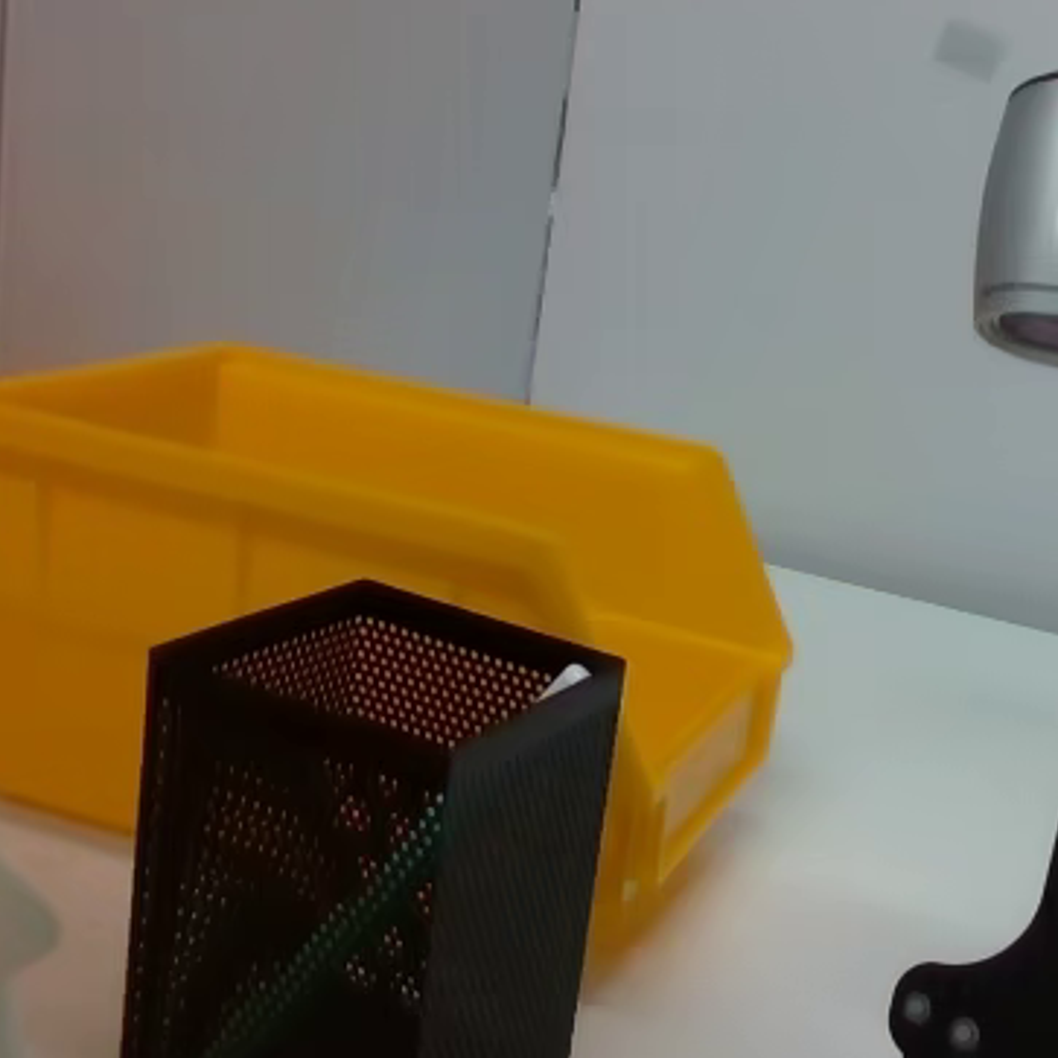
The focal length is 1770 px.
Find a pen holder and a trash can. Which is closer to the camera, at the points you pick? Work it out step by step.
Pen holder: pixel (371, 910), depth: about 33.9 cm
Trash can: pixel (342, 531), depth: about 45.5 cm
Depths: 33.9 < 45.5
Closer: pen holder
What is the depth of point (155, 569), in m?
0.48
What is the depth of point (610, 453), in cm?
56.6
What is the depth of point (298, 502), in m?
0.46
